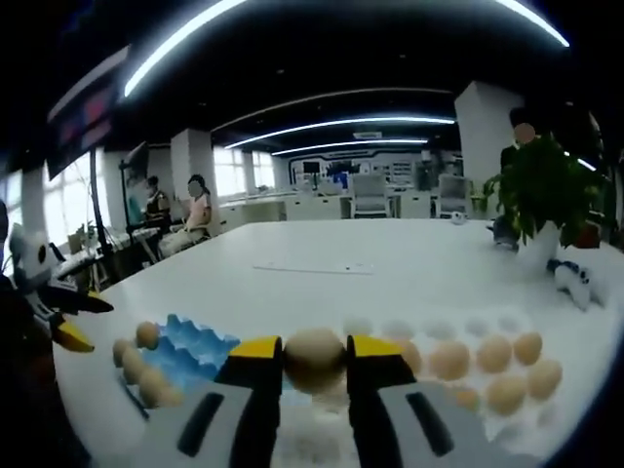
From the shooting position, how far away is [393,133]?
16.994ft

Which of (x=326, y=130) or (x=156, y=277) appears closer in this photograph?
(x=156, y=277)

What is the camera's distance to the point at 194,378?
154 mm

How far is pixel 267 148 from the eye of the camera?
578.3 centimetres

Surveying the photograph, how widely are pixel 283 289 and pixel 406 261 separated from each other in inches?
11.52

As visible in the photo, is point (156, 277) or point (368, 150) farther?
point (368, 150)

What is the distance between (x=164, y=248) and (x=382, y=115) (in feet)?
15.864

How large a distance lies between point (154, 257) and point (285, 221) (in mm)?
1690

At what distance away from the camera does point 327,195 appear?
273.0 centimetres

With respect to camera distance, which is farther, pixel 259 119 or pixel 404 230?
pixel 259 119

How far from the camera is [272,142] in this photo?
5680 millimetres

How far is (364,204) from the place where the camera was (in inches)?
96.92

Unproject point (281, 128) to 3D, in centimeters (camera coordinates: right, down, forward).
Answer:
(-85.6, -288.7, 463.4)

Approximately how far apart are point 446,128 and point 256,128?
17.946 feet

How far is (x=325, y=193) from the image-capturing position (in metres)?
2.862

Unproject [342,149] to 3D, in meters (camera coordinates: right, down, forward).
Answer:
(0.841, -2.736, 5.678)

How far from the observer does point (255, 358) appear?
7.5 centimetres

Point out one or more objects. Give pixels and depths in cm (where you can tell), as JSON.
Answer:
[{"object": "egg", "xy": [313, 358], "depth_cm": 9.6}, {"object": "white tray", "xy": [503, 353]}]
